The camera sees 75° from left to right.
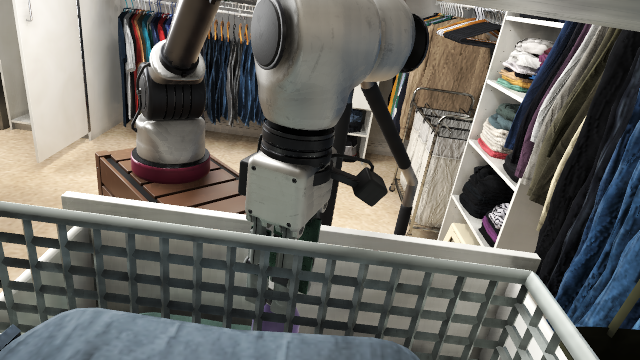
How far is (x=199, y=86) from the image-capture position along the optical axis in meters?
0.908

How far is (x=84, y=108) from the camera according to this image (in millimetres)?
3083

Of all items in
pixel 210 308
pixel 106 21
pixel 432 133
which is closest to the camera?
pixel 210 308

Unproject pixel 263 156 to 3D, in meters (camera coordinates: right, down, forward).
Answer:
(-0.048, -0.020, 0.350)

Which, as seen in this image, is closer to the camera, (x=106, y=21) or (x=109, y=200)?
(x=109, y=200)

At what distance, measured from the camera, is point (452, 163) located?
232.4 centimetres

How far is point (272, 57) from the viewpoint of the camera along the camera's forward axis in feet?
0.993

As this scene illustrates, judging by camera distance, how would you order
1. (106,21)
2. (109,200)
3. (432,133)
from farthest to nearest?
(106,21)
(432,133)
(109,200)

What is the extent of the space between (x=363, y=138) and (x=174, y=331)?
3.468 metres

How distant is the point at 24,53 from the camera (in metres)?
2.366

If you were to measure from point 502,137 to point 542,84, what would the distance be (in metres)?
0.616

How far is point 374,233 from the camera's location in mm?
583

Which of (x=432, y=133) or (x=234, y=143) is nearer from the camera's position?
(x=432, y=133)

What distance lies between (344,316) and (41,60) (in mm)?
2731

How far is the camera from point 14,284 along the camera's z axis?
0.319 meters

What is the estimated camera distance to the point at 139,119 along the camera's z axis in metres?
0.926

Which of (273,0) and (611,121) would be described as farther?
(611,121)

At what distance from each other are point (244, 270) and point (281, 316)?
0.051 m

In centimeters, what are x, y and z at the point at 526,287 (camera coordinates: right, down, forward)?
(14.9, 7.8, 30.0)

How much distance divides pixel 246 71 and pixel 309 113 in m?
3.019

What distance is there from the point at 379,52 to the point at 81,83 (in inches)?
128.04

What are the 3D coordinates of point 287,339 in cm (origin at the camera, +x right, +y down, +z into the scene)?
(-2.1, 10.4, 27.0)

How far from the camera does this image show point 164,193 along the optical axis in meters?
0.900
